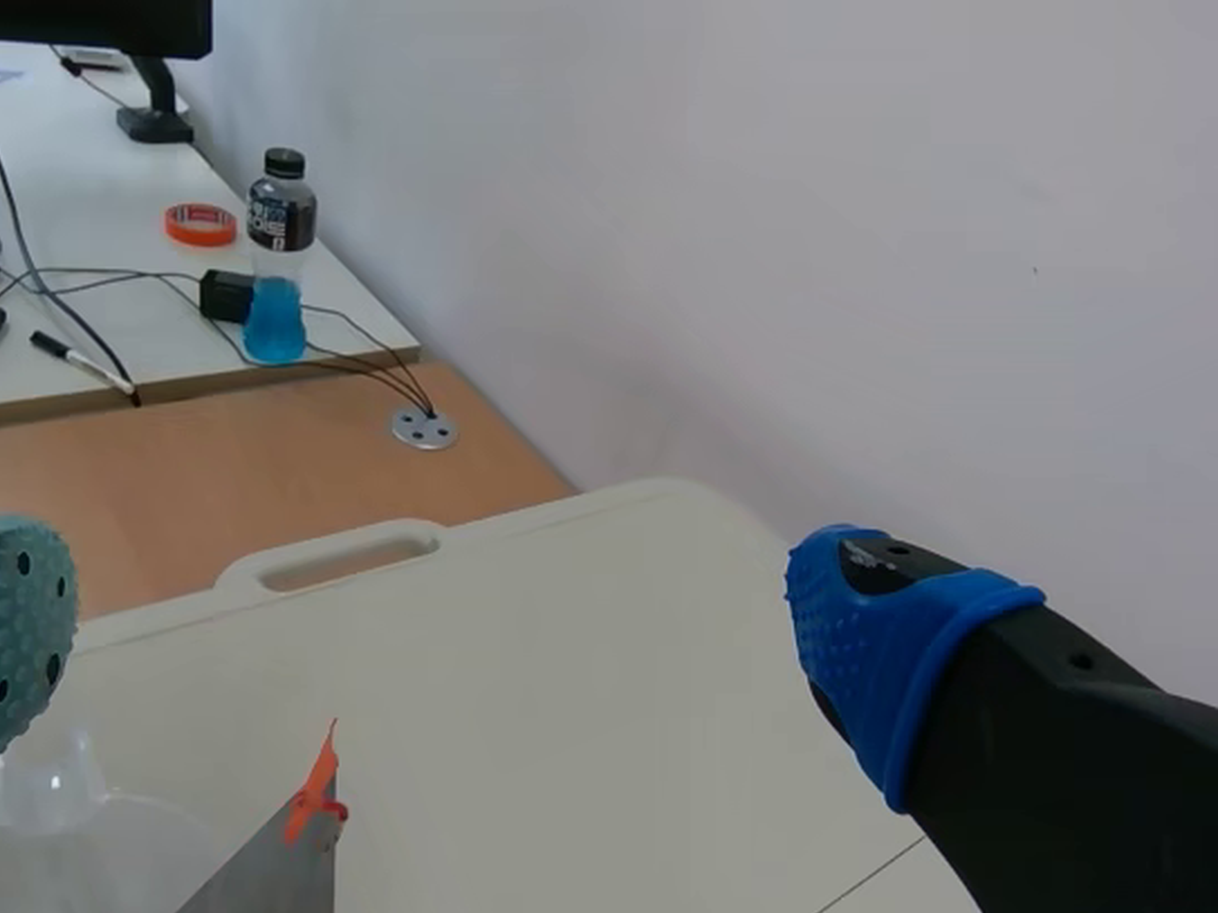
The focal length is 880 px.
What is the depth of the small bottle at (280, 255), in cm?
92.1
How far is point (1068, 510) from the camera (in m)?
0.55
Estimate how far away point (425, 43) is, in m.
0.95
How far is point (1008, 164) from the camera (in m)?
0.53
